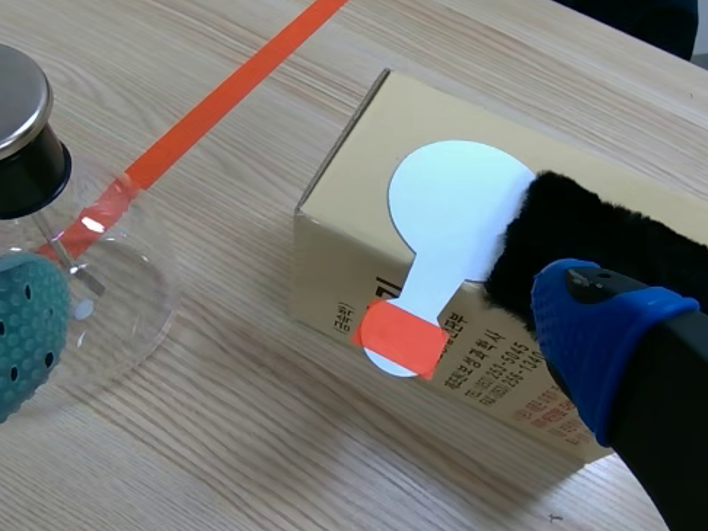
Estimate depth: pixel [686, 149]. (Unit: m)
0.426 m

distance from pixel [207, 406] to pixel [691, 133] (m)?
0.405 m

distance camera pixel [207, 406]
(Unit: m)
0.291 m

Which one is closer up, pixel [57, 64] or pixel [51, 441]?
Pixel [51, 441]

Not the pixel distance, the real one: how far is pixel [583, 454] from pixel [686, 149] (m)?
0.269 m

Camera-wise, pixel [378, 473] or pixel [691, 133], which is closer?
Pixel [378, 473]

